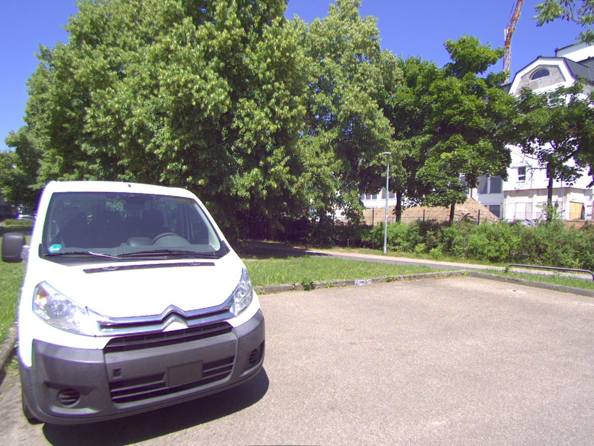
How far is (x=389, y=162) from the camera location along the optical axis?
18.8 m

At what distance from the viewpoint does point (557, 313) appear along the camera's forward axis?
6.72 meters

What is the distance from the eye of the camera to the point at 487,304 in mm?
7226

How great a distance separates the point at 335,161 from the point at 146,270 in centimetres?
1516

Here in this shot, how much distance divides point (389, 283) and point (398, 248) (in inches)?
378

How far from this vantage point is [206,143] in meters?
12.0

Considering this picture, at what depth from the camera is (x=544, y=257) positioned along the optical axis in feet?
45.0

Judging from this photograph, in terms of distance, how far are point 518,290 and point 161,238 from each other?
8.19 meters

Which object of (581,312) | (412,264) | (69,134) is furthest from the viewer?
(69,134)

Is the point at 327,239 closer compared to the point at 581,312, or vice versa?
the point at 581,312

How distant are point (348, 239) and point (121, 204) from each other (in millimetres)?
18097

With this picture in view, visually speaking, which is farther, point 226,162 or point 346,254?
point 346,254

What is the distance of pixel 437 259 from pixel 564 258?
168 inches

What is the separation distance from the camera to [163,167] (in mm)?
12727

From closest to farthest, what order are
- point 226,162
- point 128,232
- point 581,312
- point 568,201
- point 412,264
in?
point 128,232, point 581,312, point 226,162, point 412,264, point 568,201

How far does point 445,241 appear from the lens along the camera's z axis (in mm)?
17399

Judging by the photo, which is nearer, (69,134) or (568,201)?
(69,134)

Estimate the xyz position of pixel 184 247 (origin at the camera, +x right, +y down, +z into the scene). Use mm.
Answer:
(-1456, 305, 4674)

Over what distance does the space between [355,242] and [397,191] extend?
168 inches

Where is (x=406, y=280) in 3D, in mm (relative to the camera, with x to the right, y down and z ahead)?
(2862, 1446, 9671)

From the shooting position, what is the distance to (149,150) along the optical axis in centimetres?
1240

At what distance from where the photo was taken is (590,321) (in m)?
6.18

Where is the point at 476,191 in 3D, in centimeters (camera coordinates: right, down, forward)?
(2567, -433, 5332)
